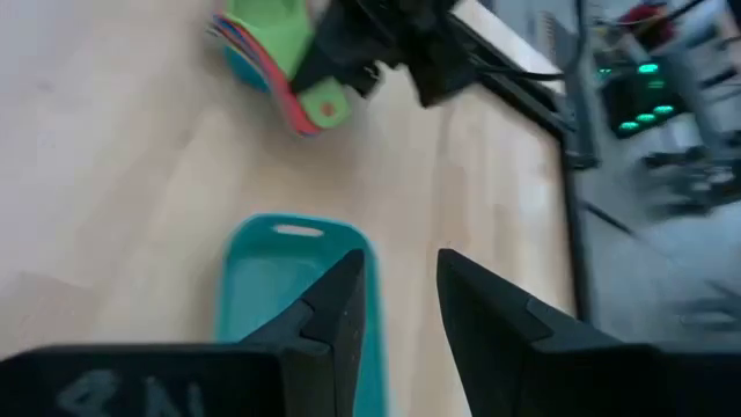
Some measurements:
The horizontal offset in the image from the tool tip to the teal basket @ (286, 247) is 7.5 cm left.
Only counting the approach direction, the teal basket @ (286, 247) is forward of the fingertip plane by 15.9 cm.
